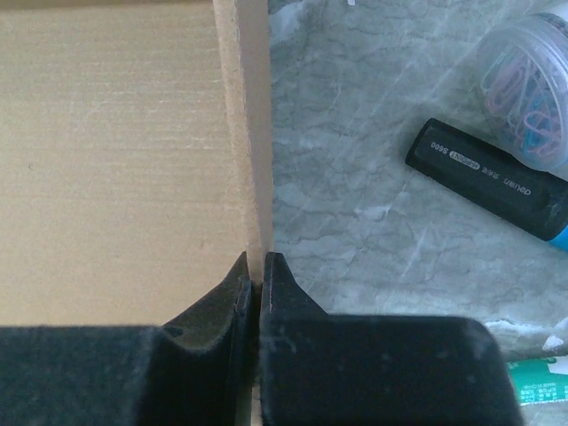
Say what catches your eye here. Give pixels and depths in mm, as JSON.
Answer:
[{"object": "upright cardboard wall", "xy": [66, 160], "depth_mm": 172}, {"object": "paperclip jar", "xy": [553, 74], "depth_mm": 125}]

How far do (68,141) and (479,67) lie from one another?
185 mm

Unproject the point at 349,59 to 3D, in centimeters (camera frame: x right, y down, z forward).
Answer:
(3.1, -7.4, 18.6)

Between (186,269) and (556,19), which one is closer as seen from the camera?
(556,19)

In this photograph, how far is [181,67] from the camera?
0.153 metres

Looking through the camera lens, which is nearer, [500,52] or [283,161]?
[500,52]

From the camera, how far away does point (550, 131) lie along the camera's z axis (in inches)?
5.36

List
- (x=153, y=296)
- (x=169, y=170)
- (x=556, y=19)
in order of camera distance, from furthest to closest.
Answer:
(x=153, y=296) → (x=169, y=170) → (x=556, y=19)

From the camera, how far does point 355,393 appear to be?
0.098ft

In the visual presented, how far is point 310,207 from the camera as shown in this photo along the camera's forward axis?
0.646 ft

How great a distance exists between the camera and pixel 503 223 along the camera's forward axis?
0.187 meters

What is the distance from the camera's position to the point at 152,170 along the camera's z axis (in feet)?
0.551

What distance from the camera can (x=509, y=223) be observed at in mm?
187

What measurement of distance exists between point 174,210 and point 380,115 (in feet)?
0.353

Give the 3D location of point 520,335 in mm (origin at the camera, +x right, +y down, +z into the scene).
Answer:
(118, 61, 193)

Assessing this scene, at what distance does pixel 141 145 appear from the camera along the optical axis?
165 mm

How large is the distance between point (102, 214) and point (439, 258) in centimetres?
16.4

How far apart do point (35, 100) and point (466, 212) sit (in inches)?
8.07
